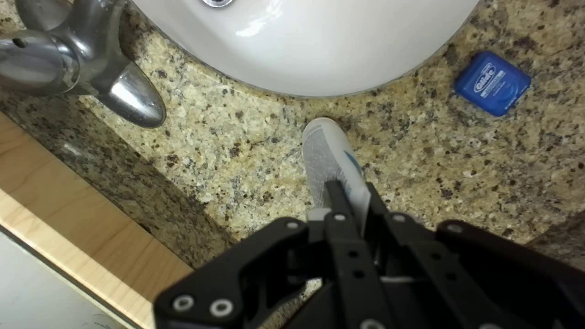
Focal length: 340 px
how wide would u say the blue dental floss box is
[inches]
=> approx. 1.9 inches
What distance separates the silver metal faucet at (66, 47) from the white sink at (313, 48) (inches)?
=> approx. 7.7 inches
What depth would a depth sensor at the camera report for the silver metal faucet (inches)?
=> approx. 9.9 inches
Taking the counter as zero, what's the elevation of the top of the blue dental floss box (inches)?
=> approx. 0.8 inches
